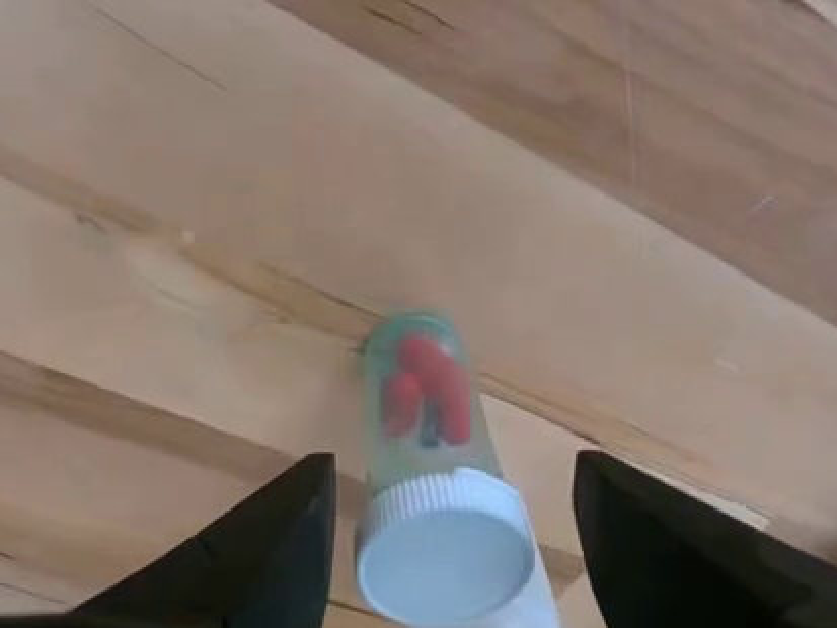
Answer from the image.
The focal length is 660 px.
How big is the gap between the gripper tips and the bottle at pixel (434, 517), in cm? 1.7 centimeters in a straight line.
